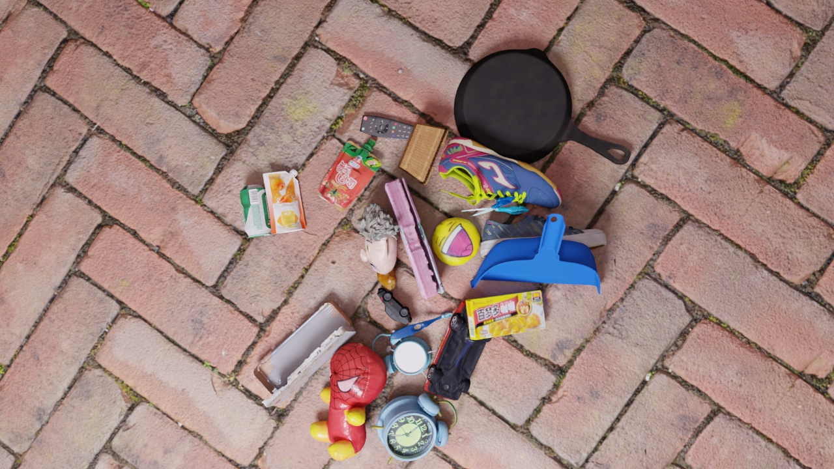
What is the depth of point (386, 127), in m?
1.17
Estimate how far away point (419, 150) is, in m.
1.11
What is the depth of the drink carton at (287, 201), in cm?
118.3
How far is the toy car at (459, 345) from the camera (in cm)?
114.7
